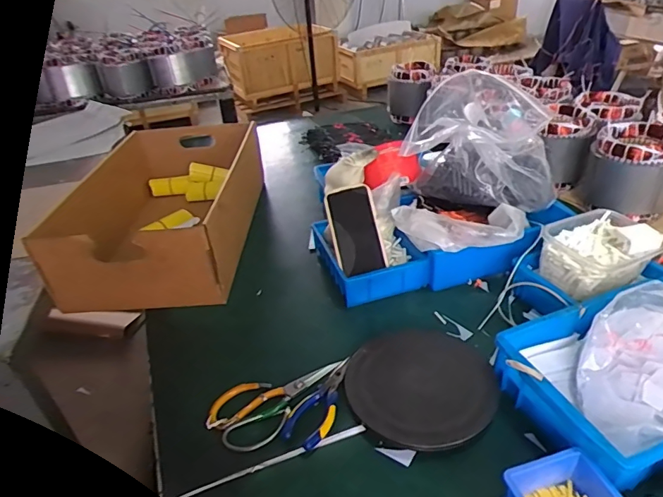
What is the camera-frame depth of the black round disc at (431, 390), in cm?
63.2
